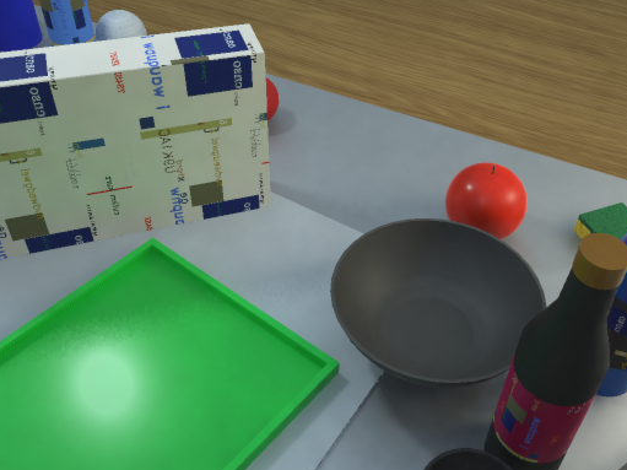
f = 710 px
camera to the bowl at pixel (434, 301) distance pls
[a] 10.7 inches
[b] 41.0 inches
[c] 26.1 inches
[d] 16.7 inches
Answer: c
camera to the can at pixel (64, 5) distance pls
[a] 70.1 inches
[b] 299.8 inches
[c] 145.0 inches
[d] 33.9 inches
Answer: d
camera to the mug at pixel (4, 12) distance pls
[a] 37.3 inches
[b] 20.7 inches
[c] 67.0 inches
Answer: a
